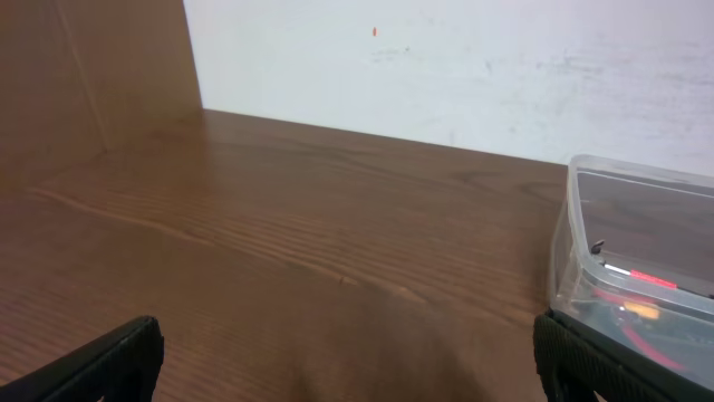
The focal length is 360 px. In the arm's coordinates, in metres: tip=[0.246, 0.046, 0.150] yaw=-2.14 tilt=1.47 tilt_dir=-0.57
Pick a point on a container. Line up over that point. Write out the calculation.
Container: at (633, 239)
Spot straight below the gripper: below the image
Gap right in the image ≈ 0.286 m
Gap up in the image ≈ 0.232 m
Image right, in the arm's axes = (cos(yaw), sin(yaw)) = (cos(-2.14), sin(-2.14)) = (-0.539, -0.842)
Image up, in the arm's axes = (-sin(yaw), cos(yaw)) = (0.842, -0.539)
Move = gap right × image right + gap up × image up = 0.286 × (-0.539, -0.842) + 0.232 × (0.842, -0.539) = (0.041, -0.366) m
New position = tip + move = (0.246, 0.046) + (0.041, -0.366) = (0.287, -0.320) m
Length of the move = √(0.041² + (-0.366)²) = 0.368 m
Lined up before moving (within 0.02 m)? 0.368 ≥ 0.02, so no
